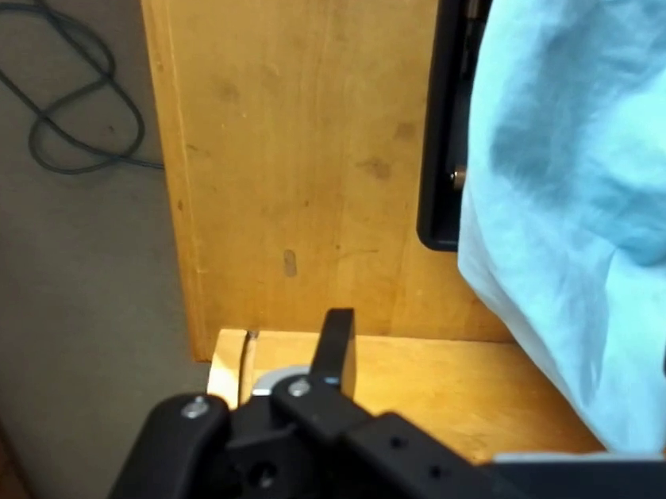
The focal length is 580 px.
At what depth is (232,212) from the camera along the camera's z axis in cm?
33.6

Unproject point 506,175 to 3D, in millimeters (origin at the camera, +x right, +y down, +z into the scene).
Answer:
(56, -24, 184)

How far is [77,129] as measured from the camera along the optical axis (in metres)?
1.175

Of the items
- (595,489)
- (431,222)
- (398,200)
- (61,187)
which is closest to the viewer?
(595,489)

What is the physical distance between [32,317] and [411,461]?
1569 millimetres

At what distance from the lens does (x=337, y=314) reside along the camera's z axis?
0.152m

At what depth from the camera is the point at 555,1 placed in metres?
0.180

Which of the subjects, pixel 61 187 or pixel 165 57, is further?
pixel 61 187

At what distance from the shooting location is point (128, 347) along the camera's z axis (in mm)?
1532

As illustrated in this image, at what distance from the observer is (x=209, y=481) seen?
3.83 inches

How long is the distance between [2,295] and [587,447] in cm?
142.7

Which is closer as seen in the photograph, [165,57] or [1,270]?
[165,57]

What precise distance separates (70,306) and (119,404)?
363 millimetres

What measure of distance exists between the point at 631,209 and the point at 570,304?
0.162ft

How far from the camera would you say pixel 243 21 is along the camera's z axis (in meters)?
0.270

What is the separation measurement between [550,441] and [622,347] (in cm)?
16.4

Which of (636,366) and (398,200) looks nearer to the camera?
(636,366)

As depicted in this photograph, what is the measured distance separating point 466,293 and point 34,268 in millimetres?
1266

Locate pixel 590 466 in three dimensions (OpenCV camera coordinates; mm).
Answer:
(42, 35, 90)

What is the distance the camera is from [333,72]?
28.1 centimetres

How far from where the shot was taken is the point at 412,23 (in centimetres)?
26.4

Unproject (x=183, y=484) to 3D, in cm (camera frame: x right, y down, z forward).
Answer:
(-2.2, 3.6, 9.2)

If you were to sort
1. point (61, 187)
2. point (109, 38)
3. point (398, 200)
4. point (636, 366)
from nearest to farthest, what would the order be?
1. point (636, 366)
2. point (398, 200)
3. point (109, 38)
4. point (61, 187)
